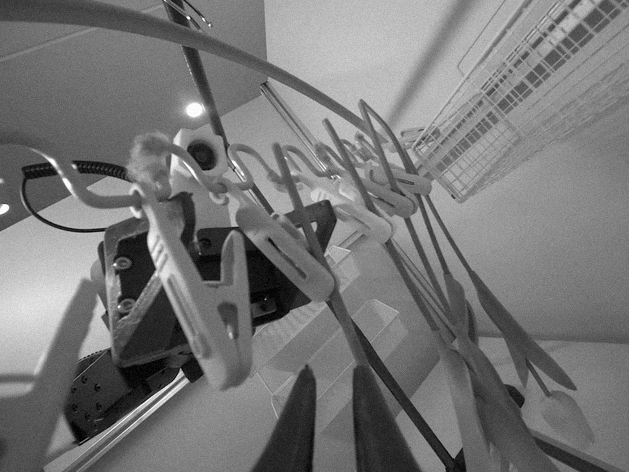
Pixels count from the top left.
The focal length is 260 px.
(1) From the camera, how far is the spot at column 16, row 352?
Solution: 618mm
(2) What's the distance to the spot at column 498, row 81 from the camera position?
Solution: 316mm
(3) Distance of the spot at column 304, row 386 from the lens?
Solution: 81mm
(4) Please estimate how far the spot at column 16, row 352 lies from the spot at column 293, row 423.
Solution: 860mm
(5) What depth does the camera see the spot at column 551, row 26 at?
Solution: 253mm
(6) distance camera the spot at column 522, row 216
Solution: 418mm
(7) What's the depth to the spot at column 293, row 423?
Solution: 69mm
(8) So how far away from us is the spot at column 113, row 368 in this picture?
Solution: 222mm
